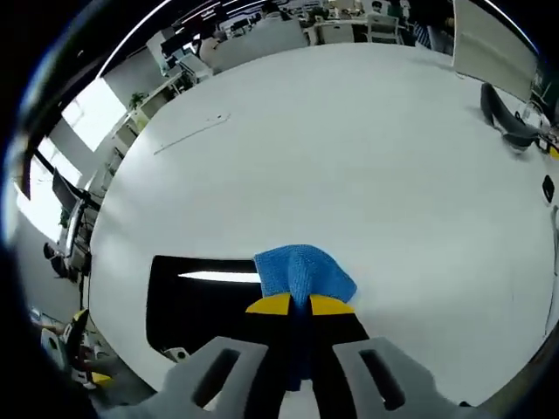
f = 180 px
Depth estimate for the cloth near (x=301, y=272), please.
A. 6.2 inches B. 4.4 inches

B.

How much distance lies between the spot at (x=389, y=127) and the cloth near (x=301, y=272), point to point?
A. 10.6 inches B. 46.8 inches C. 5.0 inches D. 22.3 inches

A.

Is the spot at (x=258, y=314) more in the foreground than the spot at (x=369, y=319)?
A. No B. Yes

B.

